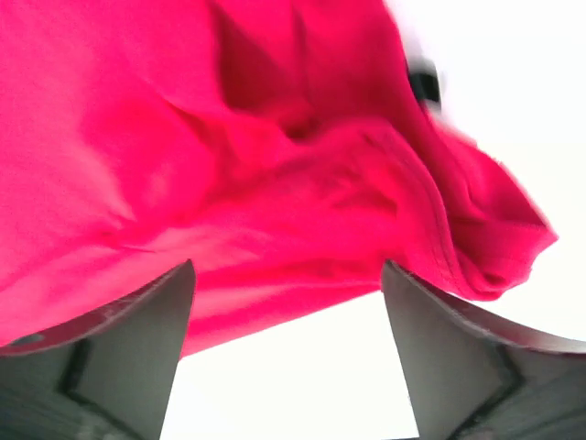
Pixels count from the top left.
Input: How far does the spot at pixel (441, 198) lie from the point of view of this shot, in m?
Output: ~0.180m
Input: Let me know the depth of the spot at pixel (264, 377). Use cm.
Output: ~27.5cm
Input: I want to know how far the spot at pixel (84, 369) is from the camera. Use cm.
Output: ~7.1cm
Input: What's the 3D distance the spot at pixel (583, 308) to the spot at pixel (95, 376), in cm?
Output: ~21.7cm
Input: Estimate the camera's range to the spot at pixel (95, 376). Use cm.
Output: ~7.5cm
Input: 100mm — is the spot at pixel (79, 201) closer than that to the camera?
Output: no
